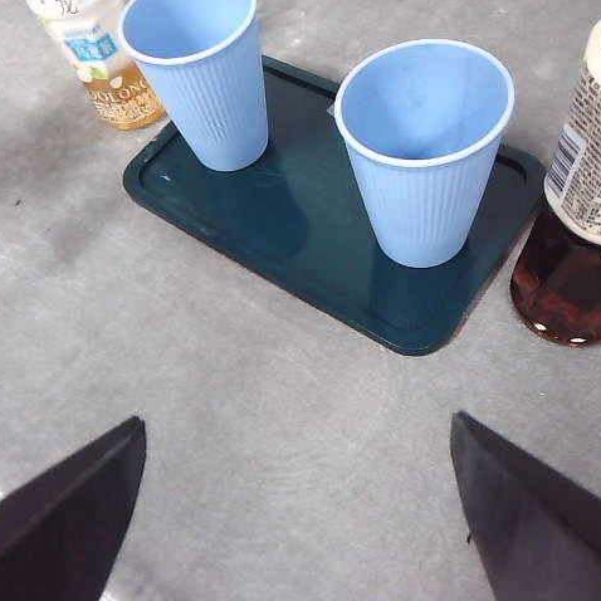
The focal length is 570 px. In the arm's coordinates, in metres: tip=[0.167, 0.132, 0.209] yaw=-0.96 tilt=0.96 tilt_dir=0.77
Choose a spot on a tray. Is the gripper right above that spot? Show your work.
Tray: at (288, 216)
Spot straight below the gripper: (378, 562)
Error right in the picture ≈ -0.044 m
Error up in the picture ≈ 0.213 m
Picture right, in the arm's axes = (cos(yaw), sin(yaw)) = (cos(-0.96), sin(-0.96)) = (0.574, -0.819)
Picture up, in the arm's axes = (-sin(yaw), cos(yaw)) = (0.819, 0.574)
Move = error right · picture right + error up · picture up = -0.044 · (0.574, -0.819) + 0.213 · (0.819, 0.574) = (0.149, 0.158) m
Goal = tip + move = (0.167, 0.132) + (0.149, 0.158) = (0.316, 0.290) m
Length of the move = √(0.149² + 0.158²) = 0.217 m
Lined up (within 0.02 m)? 0.217 ≥ 0.02, so no
